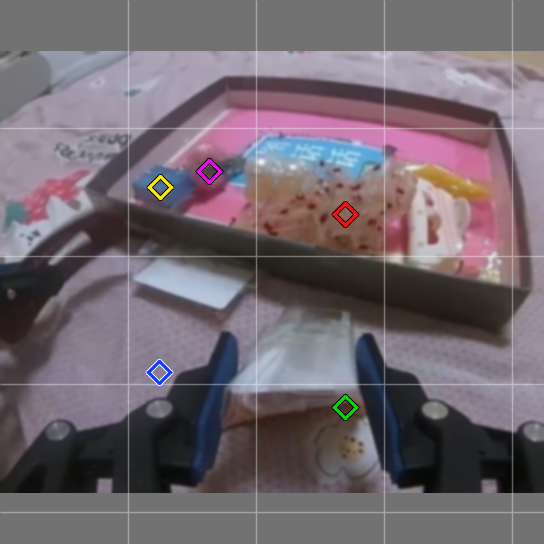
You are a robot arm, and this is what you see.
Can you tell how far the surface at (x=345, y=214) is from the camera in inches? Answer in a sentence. The z-distance from the camera to the surface at (x=345, y=214) is 7.0 inches.
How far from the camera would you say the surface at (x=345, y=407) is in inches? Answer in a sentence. The depth at the surface at (x=345, y=407) is 5.9 inches.
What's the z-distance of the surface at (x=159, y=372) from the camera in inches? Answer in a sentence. The depth at the surface at (x=159, y=372) is 6.7 inches.
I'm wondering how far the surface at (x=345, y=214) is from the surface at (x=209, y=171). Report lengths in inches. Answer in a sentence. In the real scene, the surface at (x=209, y=171) and the surface at (x=345, y=214) are separated by 4.9 inches, point to point.
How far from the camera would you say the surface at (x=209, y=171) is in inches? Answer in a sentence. Seen from the camera, the surface at (x=209, y=171) lies at a depth of 10.0 inches.
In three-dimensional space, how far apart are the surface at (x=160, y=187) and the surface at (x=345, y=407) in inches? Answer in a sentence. The vector from the surface at (x=160, y=187) to the surface at (x=345, y=407) has a length of 7.6 inches.
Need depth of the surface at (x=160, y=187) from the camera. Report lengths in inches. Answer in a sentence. The surface at (x=160, y=187) is at a depth of 9.6 inches.
